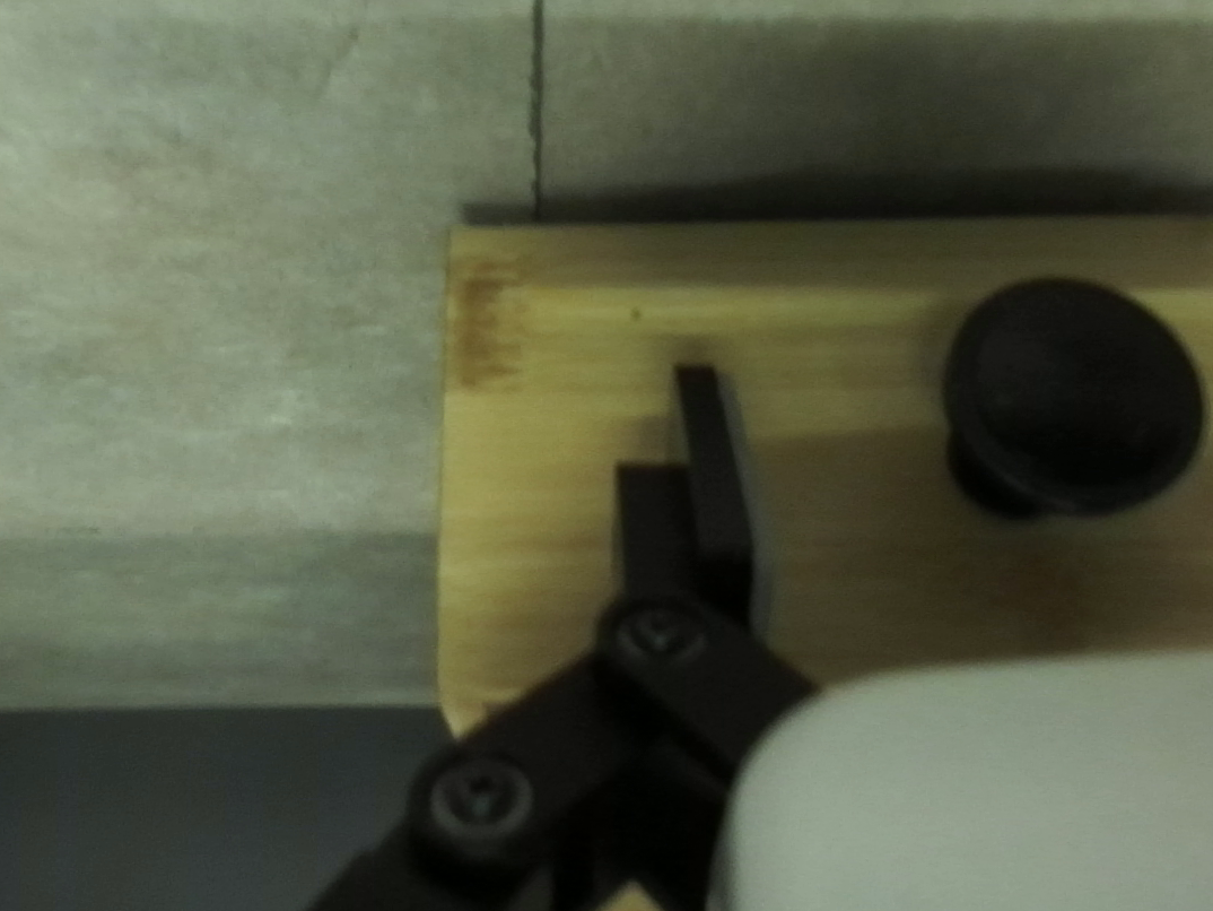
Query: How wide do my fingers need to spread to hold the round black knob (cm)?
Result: 3.2
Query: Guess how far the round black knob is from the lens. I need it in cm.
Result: 15.9
